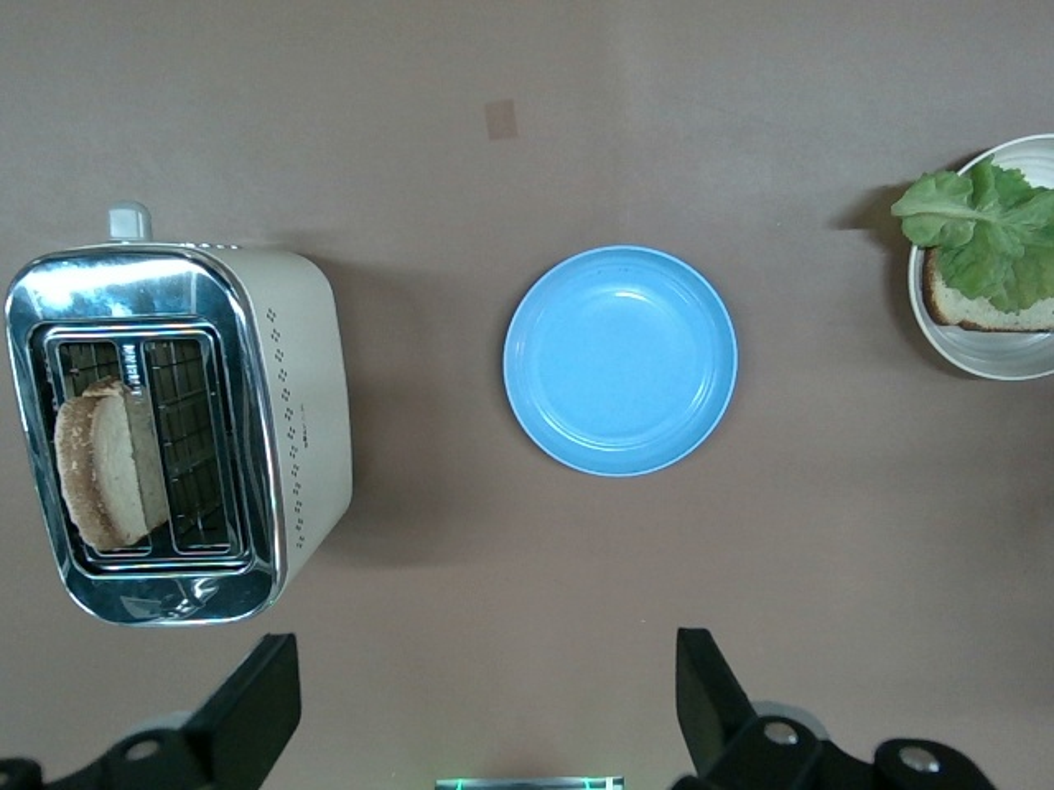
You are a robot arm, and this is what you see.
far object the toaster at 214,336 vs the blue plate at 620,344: the blue plate
